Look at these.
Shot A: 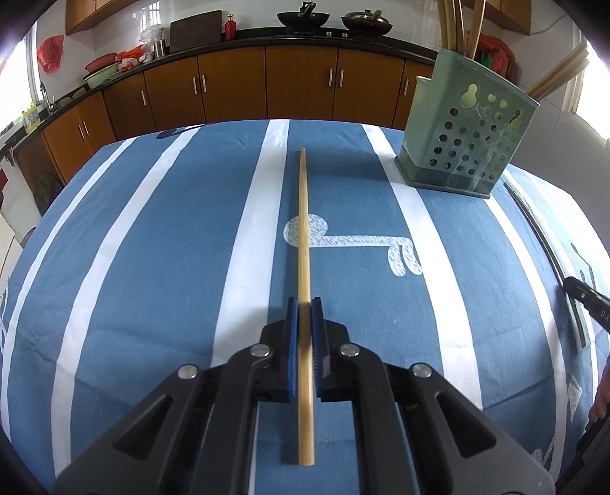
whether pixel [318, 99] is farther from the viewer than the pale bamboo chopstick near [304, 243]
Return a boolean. true
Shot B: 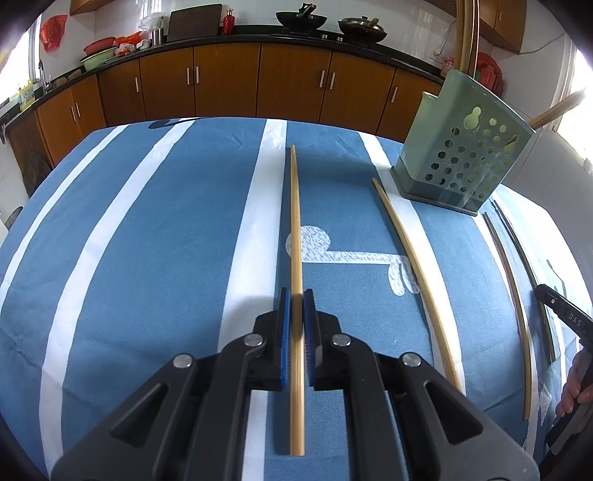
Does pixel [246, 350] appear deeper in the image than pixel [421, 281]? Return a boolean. false
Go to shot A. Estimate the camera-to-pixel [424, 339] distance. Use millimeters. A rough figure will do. 121
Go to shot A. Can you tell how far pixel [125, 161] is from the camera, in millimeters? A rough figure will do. 244
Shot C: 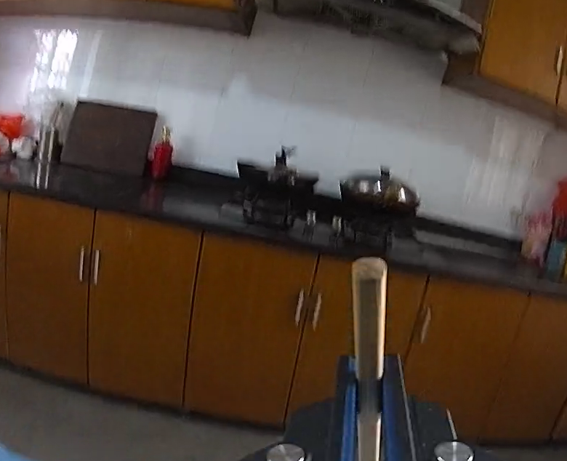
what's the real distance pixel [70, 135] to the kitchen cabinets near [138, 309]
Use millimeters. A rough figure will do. 934
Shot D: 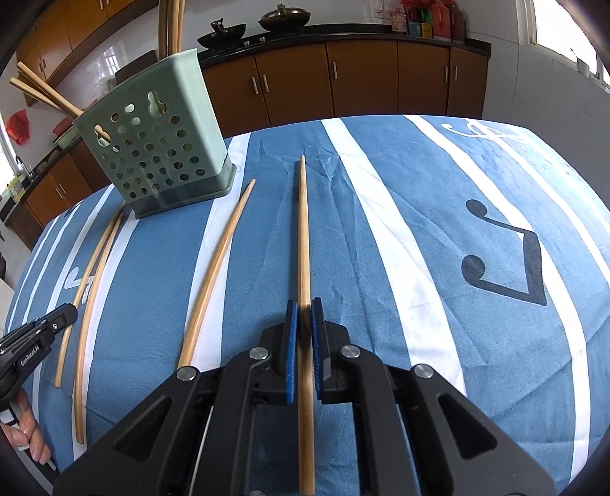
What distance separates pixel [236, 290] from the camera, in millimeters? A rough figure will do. 149
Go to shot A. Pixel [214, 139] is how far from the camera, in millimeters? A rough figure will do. 265
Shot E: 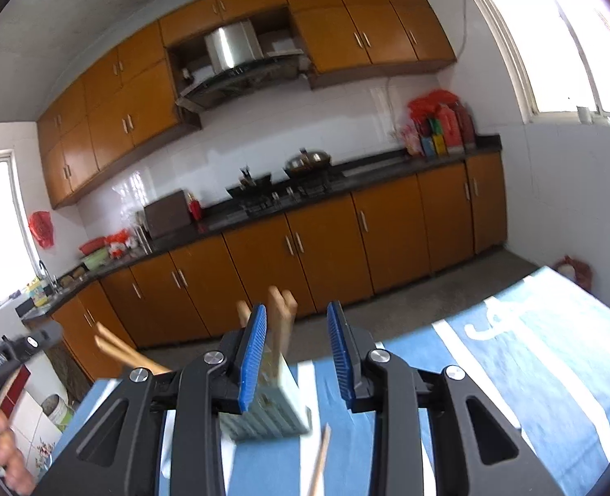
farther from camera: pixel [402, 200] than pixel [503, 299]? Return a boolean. true
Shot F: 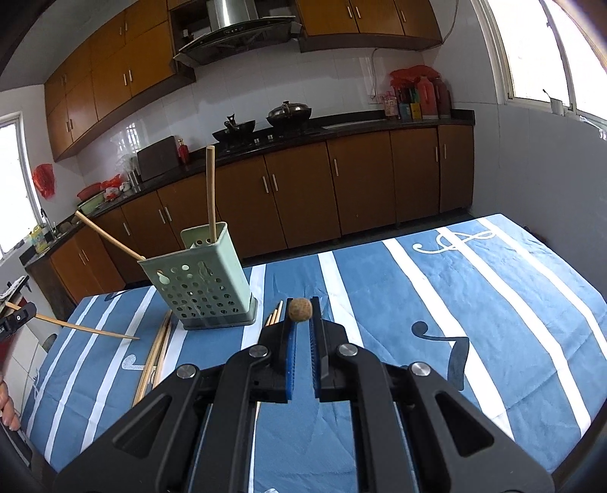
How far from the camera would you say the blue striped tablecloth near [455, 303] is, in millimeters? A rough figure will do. 280
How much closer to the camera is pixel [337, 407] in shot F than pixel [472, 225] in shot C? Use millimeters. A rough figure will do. 1800
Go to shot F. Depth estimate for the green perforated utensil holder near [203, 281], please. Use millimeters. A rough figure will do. 287
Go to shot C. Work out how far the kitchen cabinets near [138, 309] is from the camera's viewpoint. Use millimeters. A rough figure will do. 1475
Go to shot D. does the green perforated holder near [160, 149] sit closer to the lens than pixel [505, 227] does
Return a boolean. false
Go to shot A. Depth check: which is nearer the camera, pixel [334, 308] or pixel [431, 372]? pixel [431, 372]
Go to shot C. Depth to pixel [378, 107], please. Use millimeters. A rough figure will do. 1920
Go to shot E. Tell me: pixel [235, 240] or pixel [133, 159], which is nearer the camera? pixel [235, 240]
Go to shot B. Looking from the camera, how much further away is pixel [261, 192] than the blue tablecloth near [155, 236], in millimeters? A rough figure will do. 44
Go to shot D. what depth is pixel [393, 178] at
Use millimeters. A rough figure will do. 203
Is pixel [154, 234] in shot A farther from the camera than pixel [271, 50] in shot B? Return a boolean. false
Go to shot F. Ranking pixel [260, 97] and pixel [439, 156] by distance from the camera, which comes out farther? pixel [260, 97]
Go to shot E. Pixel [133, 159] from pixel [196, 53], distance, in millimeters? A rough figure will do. 1000
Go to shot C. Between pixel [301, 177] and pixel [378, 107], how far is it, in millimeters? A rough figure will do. 616
